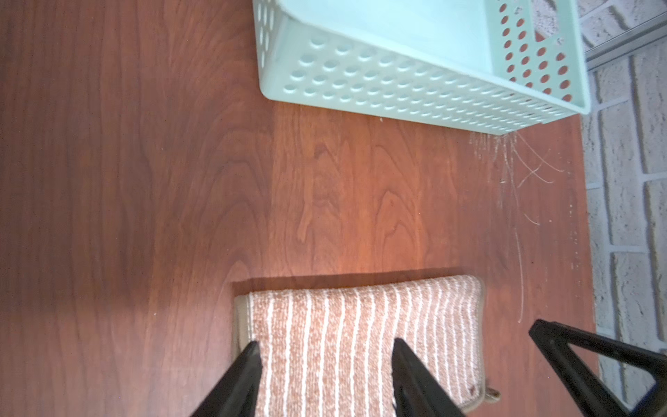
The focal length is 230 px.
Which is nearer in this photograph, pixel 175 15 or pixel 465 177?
pixel 175 15

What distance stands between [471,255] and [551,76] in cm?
21.3

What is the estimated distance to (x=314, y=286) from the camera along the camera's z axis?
0.181m

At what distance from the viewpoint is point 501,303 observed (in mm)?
284

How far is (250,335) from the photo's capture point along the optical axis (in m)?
0.149

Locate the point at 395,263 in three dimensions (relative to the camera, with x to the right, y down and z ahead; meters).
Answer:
(0.062, 0.044, 0.217)

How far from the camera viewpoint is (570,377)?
169 mm

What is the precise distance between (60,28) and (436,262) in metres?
0.314

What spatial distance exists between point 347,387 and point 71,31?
272mm

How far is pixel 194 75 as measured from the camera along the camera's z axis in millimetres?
153

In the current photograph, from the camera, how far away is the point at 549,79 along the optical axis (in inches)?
10.68

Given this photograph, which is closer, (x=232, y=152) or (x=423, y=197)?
(x=232, y=152)

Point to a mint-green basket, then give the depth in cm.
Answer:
[397,89], 16.6 cm

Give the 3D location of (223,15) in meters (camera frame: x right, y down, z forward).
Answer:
(-0.074, -0.130, 0.164)

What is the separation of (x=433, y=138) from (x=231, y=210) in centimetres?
21.3

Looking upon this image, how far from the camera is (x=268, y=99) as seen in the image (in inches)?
6.84

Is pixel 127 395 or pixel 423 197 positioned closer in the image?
pixel 127 395

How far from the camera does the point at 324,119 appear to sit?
0.193 metres
